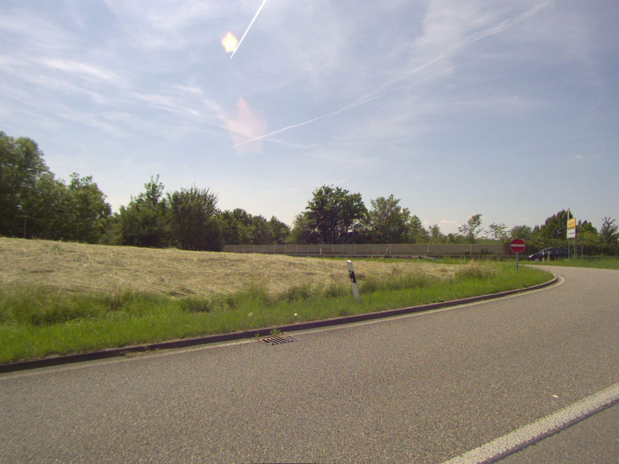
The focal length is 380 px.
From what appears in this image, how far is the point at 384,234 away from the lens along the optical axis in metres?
59.4

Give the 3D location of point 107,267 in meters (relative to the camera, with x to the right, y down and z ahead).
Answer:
(-5.46, 0.92, 10.03)

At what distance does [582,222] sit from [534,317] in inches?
2787

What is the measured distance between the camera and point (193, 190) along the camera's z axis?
1609 inches

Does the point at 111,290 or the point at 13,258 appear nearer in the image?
the point at 111,290

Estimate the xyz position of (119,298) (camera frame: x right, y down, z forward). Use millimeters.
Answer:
(-3963, 1325, 7729)

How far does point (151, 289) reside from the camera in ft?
28.8

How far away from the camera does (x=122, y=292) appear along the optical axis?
7.83 metres

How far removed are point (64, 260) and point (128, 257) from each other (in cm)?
168

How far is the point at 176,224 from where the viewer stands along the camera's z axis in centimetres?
3821

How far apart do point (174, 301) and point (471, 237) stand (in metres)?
52.5

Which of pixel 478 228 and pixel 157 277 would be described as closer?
pixel 157 277

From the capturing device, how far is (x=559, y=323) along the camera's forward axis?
6.98 metres

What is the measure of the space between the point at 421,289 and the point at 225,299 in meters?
4.87

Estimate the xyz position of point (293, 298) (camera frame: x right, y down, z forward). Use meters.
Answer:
(-0.40, 1.61, 9.62)

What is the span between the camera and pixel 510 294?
10492 mm

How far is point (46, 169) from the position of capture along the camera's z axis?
34315mm

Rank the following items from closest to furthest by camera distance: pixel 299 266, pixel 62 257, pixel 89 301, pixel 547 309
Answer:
pixel 89 301
pixel 547 309
pixel 62 257
pixel 299 266

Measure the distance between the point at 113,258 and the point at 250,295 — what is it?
190 inches

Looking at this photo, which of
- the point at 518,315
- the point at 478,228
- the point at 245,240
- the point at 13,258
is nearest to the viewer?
the point at 518,315

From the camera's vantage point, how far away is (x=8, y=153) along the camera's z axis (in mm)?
30618

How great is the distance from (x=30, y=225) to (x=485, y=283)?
3520 cm

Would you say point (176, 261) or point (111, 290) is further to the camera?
point (176, 261)
